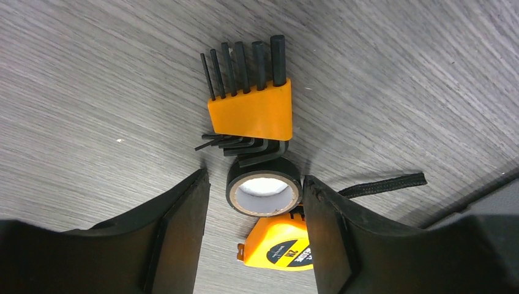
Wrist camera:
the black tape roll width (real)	4 cm
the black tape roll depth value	15 cm
